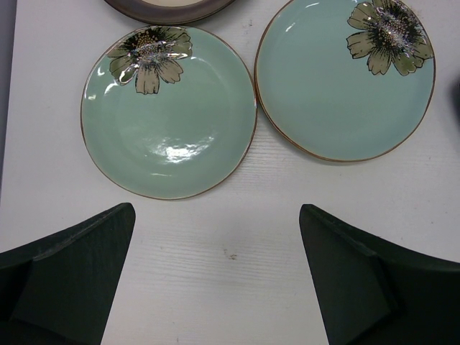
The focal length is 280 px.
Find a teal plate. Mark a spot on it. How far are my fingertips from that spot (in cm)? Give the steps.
Where the fingertips would meet: at (216, 209), depth ≈ 14.9 cm
Teal plate: at (346, 68), depth ≈ 32.2 cm
Ahead = object depth - fingertip depth = 32.2 - 14.9 = 17.3 cm
Right of the fingertips ≈ 14.3 cm
Down from the fingertips ≈ -14.2 cm
Total distance = √(ahead² + right² + down²) = √(17.3² + 14.3² + (-14.2)²) = 26.6 cm
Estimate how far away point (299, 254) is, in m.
0.321
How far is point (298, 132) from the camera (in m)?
0.313
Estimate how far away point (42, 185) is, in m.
0.334
